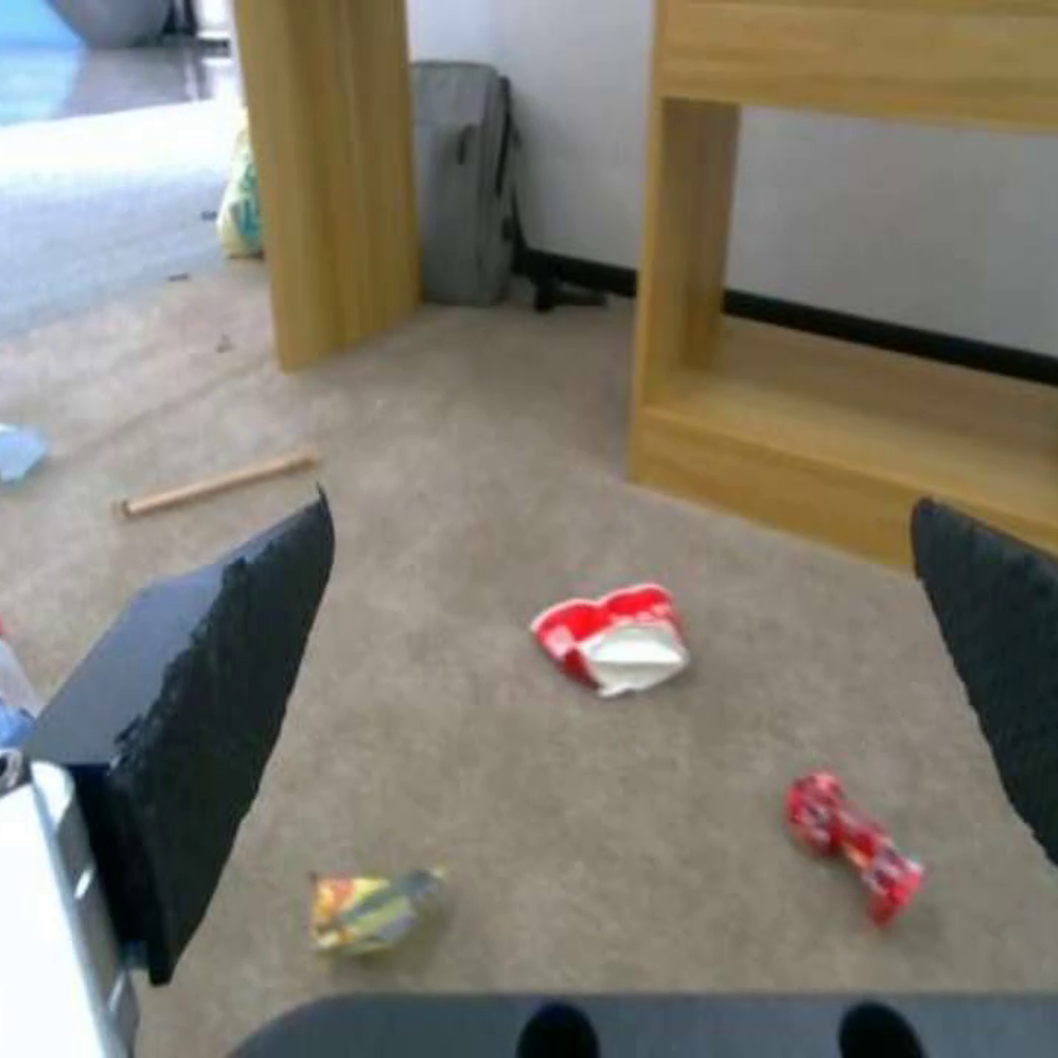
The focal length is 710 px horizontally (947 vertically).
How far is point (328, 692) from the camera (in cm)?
71.0
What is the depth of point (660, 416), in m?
0.967
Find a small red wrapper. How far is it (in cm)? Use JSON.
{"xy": [854, 845], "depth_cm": 55.1}
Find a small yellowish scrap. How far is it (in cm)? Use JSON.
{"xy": [369, 904], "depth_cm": 50.1}
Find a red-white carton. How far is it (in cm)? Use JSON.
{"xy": [610, 641], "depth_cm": 70.4}
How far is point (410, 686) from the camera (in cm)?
71.9
